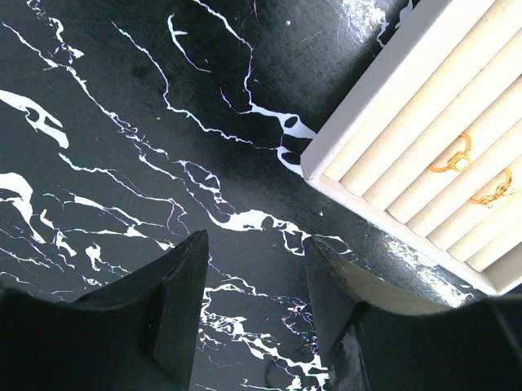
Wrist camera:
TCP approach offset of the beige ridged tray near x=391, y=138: 3 cm
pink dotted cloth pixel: not in this picture
